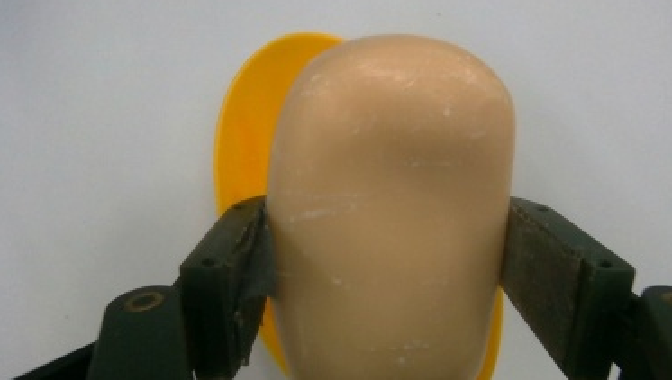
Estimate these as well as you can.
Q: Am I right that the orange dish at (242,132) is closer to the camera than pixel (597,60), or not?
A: yes
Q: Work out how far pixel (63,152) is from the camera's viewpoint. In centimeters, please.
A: 17.9 centimeters
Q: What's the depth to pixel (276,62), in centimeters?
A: 14.0 centimeters
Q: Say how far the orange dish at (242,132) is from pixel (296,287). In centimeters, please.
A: 6.9 centimeters
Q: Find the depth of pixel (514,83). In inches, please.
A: 7.7 inches
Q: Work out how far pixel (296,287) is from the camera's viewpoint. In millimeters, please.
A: 84 millimeters
